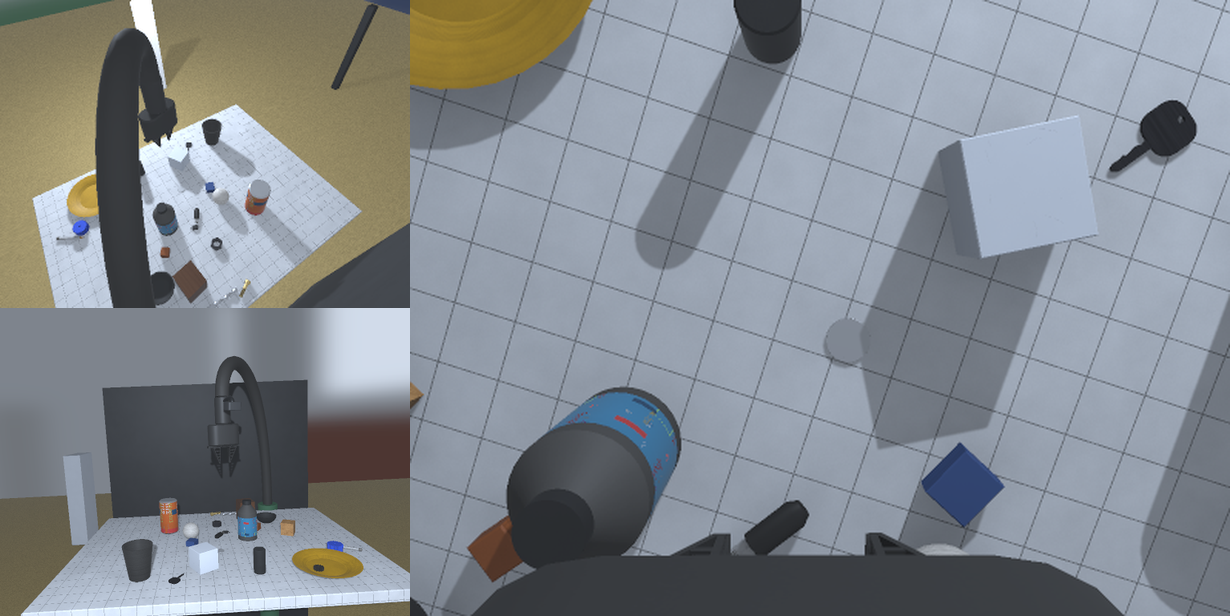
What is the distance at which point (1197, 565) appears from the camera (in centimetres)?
45.0

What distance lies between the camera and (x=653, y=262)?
423mm

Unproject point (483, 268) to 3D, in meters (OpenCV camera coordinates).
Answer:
(-0.190, -0.023, 0.421)

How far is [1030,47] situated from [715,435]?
0.280 metres

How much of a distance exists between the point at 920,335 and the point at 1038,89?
15.0cm

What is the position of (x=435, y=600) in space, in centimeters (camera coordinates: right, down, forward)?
(-22.7, 17.2, 44.2)

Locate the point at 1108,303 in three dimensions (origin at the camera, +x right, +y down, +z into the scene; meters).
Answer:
(0.164, -0.003, 0.432)

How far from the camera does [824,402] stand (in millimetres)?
434

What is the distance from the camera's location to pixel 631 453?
342mm

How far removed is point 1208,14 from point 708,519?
39.8 centimetres

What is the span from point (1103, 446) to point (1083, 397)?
31mm

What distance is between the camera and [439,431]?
0.431 m

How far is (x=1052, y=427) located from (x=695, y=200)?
9.49 inches

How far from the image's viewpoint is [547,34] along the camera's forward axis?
0.393m

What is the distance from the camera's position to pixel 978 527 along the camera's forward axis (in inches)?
17.49

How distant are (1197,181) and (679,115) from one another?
0.957 ft

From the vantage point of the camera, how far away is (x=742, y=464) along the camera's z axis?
1.433ft

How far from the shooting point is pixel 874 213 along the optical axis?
42.3 cm
